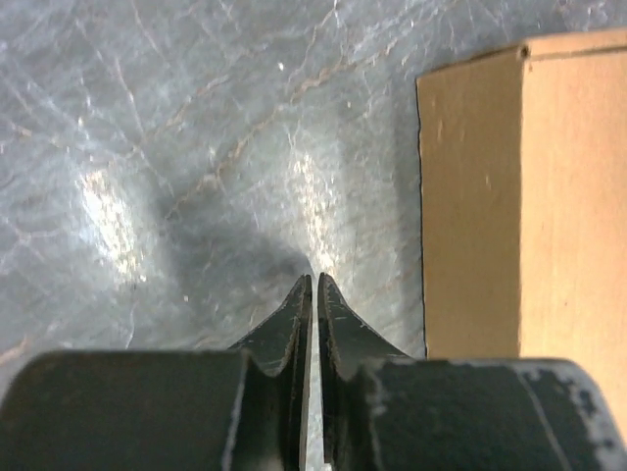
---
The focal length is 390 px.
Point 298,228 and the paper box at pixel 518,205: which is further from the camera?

Between the paper box at pixel 518,205 and point 298,228, the one that lies farther from the camera is point 298,228.

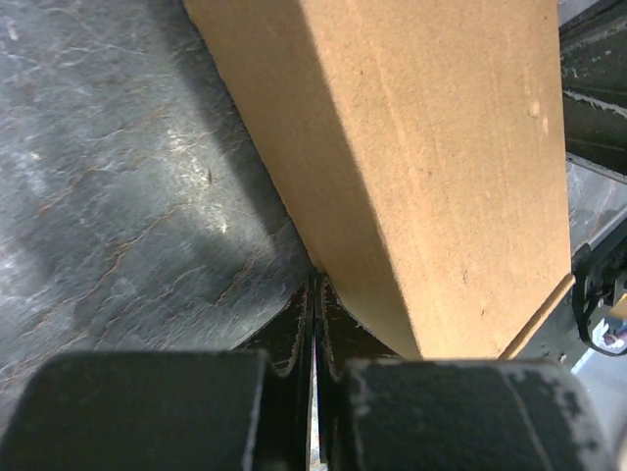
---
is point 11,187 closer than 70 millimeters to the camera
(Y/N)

N.

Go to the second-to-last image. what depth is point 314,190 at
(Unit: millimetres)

The estimated depth of point 314,190 from the camera is 151 millimeters.

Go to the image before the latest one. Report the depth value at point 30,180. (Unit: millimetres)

The camera depth at point 30,180 is 120 millimeters.

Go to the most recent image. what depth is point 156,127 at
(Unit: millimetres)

From the lens, point 156,127 is about 109 millimeters away.

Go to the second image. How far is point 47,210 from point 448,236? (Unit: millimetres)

A straight line from point 47,210 to point 448,236 would be 109 millimeters long.

